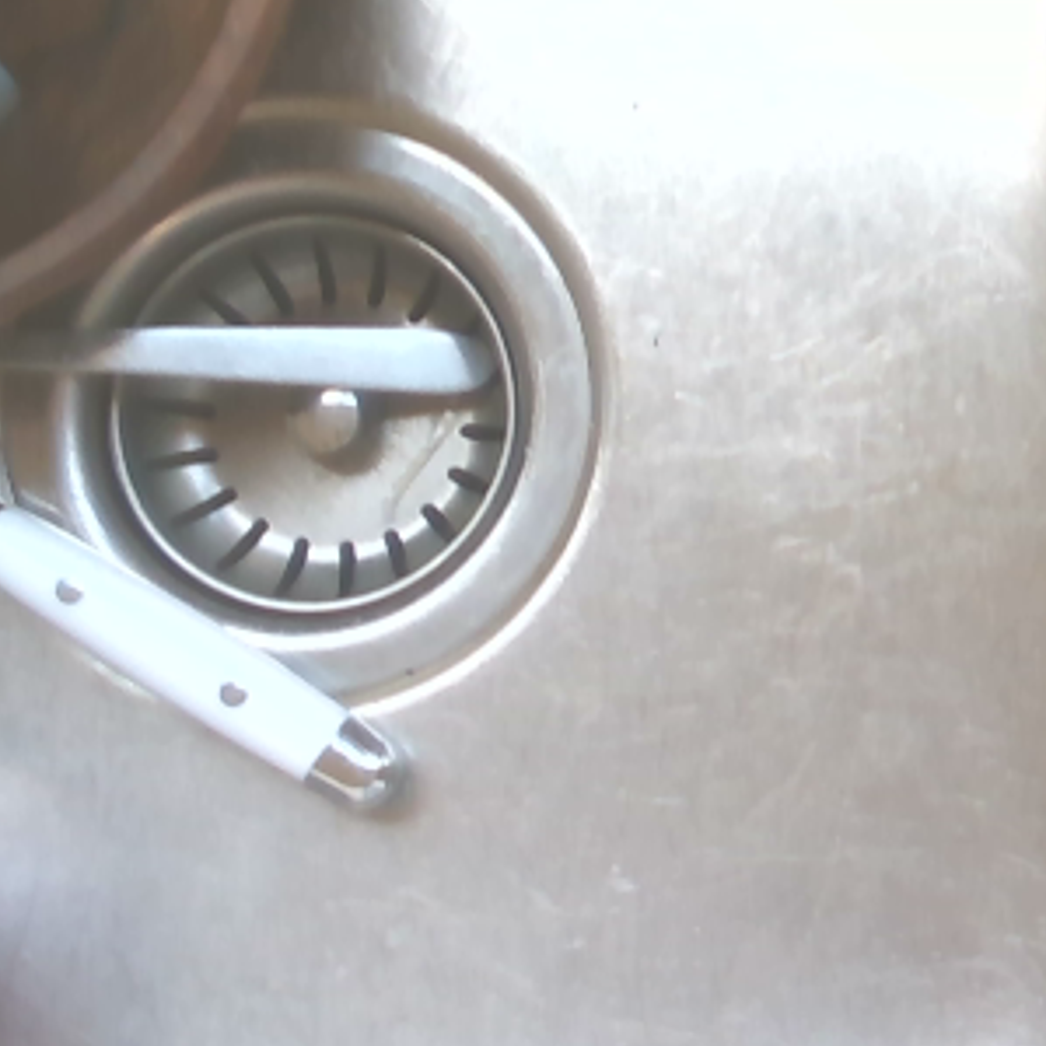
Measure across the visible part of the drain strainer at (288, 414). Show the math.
Real size ≈ 7.1 cm
Edge pixels: (117, 414), (512, 414)
Apparent size = 512 - 117 = 395 px
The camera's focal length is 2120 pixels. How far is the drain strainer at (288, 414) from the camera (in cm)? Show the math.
Distance = focal length × real size / apparent size = 2120 × 7.1 / 395 = 38.1 cm
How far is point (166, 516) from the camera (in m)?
0.382
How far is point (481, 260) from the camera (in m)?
0.380
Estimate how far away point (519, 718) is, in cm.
37.1
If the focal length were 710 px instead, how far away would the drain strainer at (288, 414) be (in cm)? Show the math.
Distance = focal length × real size / apparent size = 710 × 7.1 / 395 = 12.8 cm
